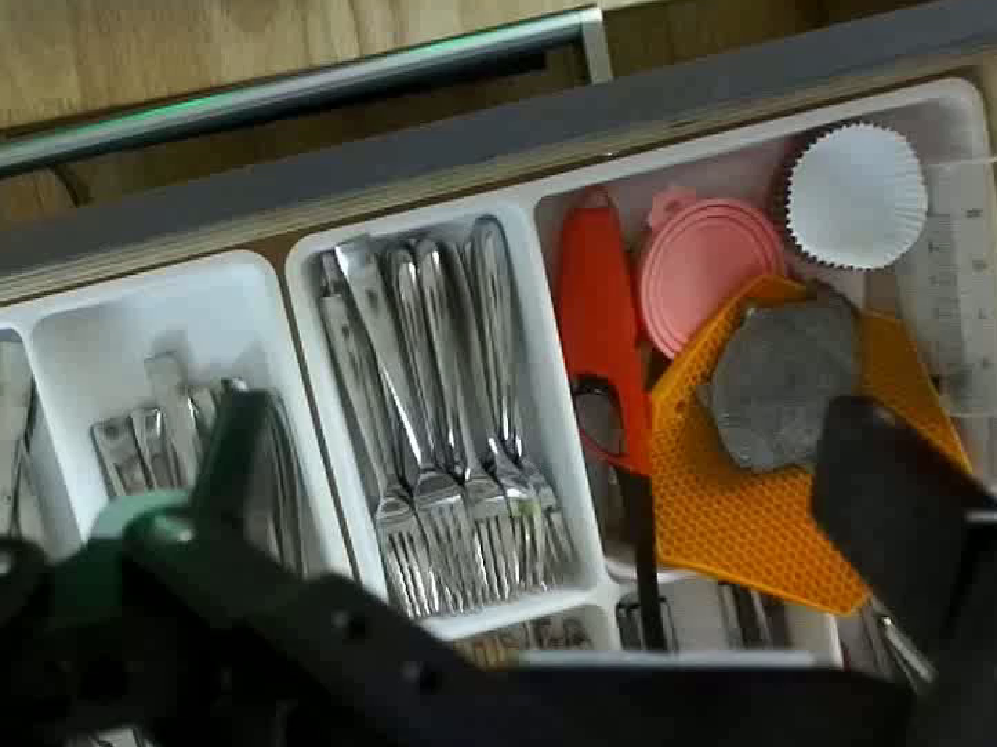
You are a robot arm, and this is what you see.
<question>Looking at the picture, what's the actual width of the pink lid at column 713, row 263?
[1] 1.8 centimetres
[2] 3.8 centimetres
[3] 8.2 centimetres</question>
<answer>3</answer>
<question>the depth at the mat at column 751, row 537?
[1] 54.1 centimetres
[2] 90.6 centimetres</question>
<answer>1</answer>
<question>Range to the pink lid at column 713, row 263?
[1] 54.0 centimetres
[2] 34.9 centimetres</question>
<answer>1</answer>
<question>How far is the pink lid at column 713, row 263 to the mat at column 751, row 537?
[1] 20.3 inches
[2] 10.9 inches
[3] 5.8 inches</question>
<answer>3</answer>
